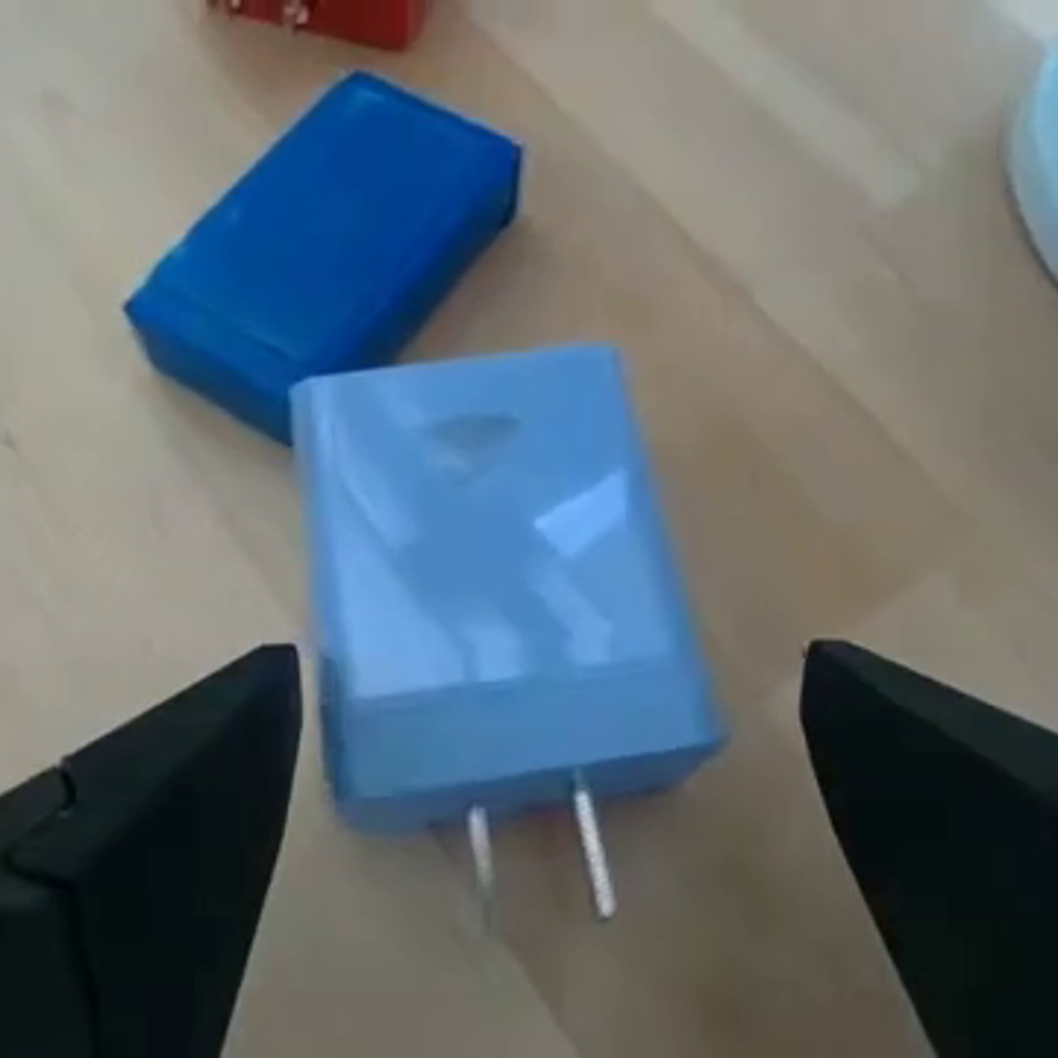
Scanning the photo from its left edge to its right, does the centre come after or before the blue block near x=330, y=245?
After.

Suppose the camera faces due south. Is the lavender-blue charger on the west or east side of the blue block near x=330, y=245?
West.

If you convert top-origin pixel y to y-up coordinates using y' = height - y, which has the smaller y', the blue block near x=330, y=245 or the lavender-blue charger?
The lavender-blue charger.

